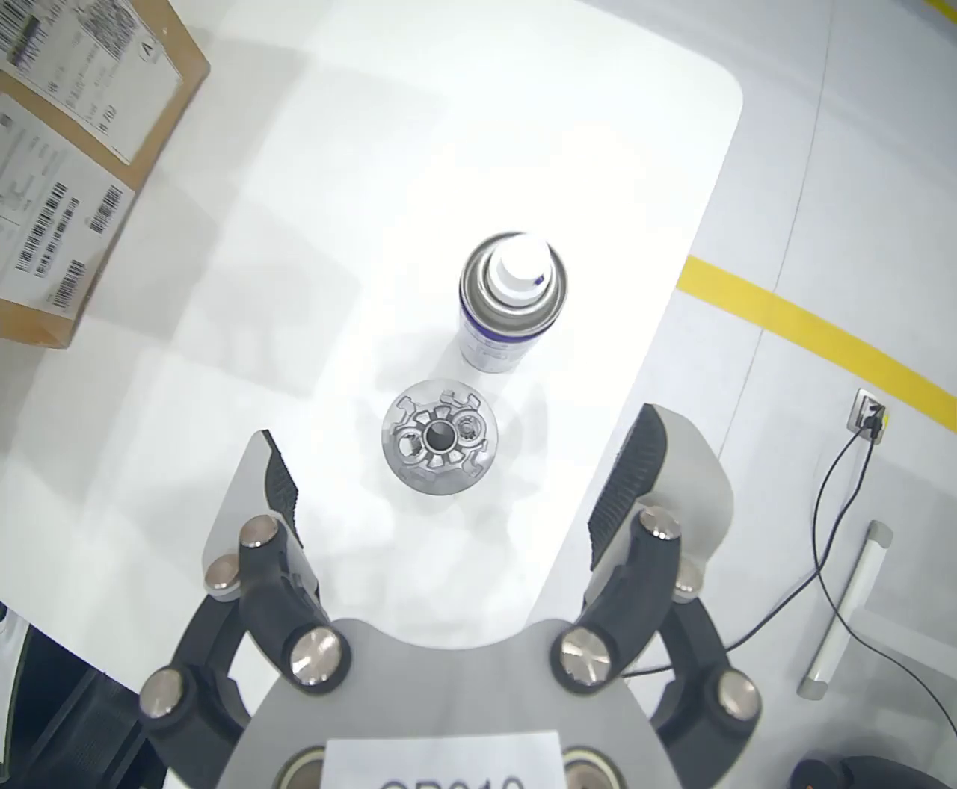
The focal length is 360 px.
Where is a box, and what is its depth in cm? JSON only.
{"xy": [98, 81], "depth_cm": 18.4}
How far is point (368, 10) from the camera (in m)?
0.25
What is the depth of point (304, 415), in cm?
23.9
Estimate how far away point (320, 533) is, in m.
0.24
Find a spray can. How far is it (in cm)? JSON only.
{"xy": [513, 283], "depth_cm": 12.9}
